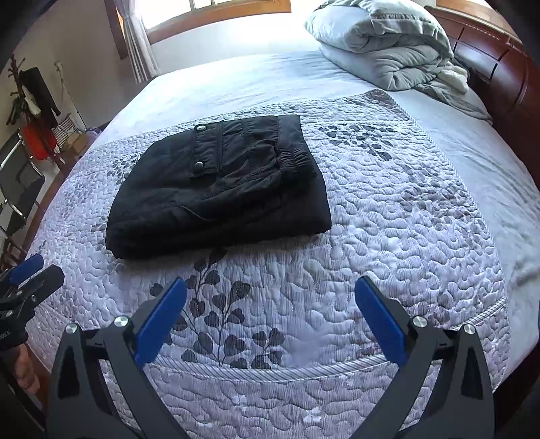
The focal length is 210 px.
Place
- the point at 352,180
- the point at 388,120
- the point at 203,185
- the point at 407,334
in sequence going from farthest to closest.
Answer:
1. the point at 388,120
2. the point at 352,180
3. the point at 203,185
4. the point at 407,334

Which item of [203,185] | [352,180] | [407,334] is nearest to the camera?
[407,334]

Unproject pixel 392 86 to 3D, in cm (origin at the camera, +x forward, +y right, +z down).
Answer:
(55.2, 45.3, -51.1)

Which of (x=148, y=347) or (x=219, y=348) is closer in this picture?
(x=148, y=347)

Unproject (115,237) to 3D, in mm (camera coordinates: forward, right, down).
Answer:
(231, -219, 20)

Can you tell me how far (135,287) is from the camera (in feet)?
0.845

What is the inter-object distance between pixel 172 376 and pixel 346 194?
363 millimetres

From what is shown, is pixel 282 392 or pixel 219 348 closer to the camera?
pixel 282 392

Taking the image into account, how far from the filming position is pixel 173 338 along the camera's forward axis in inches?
8.56

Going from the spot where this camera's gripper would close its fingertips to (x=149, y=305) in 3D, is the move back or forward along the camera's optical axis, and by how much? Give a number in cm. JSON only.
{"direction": "back", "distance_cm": 4.6}

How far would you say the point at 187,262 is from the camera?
275mm

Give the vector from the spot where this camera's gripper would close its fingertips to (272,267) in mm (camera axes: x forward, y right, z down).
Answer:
(130, 0, 19)

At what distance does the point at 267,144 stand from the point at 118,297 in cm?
32.7

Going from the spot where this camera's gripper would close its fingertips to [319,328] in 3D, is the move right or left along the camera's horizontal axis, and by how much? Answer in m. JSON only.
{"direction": "right", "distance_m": 0.053}

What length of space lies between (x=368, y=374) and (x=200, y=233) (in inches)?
10.43

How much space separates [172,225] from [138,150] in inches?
18.16

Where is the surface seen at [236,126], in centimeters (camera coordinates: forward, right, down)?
(29.8, -5.5, -15.2)

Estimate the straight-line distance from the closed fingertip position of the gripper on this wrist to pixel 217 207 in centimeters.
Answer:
13.2

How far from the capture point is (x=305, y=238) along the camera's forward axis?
0.900ft

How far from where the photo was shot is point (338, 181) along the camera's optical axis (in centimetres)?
33.1

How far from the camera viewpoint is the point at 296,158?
23.7 cm

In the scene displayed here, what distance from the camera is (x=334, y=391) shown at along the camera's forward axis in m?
0.169

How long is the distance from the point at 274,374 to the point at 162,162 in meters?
0.343

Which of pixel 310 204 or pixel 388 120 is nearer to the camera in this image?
pixel 310 204

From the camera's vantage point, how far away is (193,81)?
84.9cm

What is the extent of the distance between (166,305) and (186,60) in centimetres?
205.7

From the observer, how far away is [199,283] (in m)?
0.256
